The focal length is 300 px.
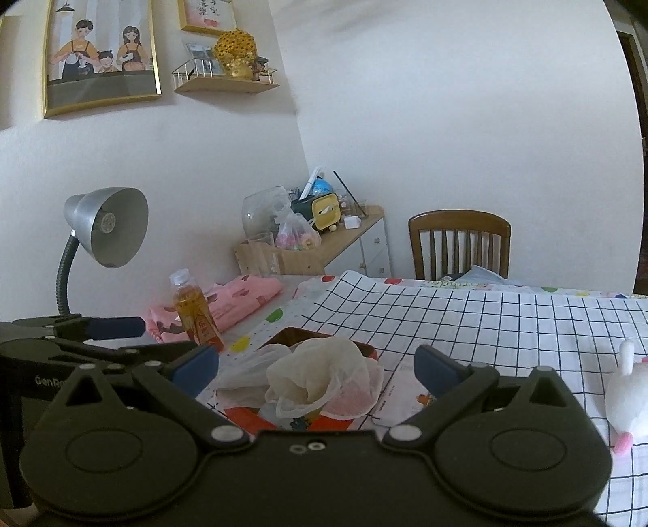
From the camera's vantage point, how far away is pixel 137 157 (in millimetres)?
688

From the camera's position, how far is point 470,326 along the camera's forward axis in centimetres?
48.8

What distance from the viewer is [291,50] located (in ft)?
3.766

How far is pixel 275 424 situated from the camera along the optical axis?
348mm

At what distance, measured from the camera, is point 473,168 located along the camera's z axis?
3.408ft

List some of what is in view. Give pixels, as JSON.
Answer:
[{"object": "crumpled white mesh cloth", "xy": [324, 383]}, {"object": "white plush toy", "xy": [626, 401]}, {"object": "brown tray", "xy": [295, 336]}]

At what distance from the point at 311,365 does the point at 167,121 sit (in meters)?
0.836

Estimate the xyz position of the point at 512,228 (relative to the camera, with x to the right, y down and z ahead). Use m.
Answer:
(0.802, -0.199, 1.053)

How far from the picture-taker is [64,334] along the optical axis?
0.529 feet

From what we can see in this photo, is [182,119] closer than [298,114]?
Yes

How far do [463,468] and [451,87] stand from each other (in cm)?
127.8

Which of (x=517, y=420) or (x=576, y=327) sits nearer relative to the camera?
(x=517, y=420)

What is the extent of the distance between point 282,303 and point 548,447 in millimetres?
716

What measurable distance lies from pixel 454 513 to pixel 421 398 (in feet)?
1.159

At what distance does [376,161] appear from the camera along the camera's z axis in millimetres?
1231

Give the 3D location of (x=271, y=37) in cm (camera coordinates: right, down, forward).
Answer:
(-22.8, -115.7, 111.1)

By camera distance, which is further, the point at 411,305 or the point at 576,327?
the point at 411,305

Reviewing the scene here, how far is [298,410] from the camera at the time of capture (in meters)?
0.325
